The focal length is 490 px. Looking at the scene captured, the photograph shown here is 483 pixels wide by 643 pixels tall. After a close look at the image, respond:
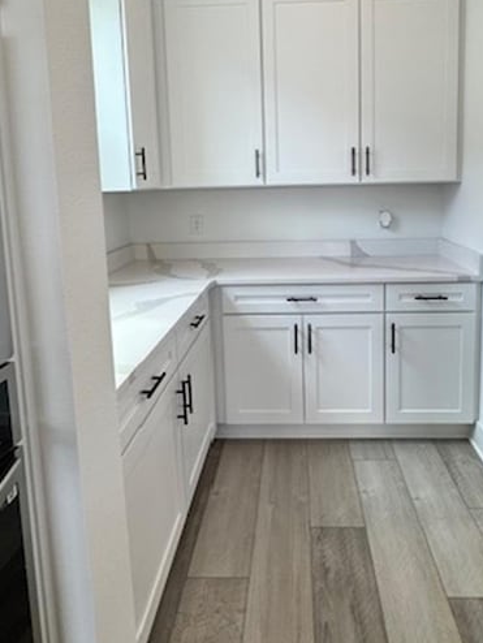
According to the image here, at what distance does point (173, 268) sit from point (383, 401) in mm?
1363

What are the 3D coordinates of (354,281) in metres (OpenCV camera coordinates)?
(0.57, -0.21, 2.44)

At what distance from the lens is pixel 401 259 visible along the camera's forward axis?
9.19 feet

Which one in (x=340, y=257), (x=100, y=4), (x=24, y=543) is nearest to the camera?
(x=24, y=543)

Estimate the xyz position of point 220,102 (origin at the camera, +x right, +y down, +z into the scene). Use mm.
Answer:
(-118, -1226, 2582)

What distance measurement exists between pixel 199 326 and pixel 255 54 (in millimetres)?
1494

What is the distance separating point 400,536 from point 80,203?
1.81 metres

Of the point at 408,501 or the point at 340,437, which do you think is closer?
the point at 408,501

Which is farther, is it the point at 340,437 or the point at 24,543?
the point at 340,437

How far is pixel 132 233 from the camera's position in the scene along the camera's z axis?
3.10m

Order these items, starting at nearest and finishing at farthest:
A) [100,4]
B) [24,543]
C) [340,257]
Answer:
1. [24,543]
2. [100,4]
3. [340,257]

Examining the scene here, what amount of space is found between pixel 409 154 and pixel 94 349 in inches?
86.9

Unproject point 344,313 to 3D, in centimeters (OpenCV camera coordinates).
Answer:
(53, -6, 251)

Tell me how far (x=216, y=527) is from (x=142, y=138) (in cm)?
178

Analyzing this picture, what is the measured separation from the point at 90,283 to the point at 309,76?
2.11 m

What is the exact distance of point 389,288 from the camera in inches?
95.9

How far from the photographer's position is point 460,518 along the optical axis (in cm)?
212

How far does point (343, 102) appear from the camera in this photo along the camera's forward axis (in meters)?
2.50

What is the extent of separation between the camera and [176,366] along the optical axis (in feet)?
6.26

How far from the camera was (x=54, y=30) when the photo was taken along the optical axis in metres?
0.73

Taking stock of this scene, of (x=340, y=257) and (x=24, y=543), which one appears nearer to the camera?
(x=24, y=543)

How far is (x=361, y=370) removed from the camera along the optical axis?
2598 millimetres

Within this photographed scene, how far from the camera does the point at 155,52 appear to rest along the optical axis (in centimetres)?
252
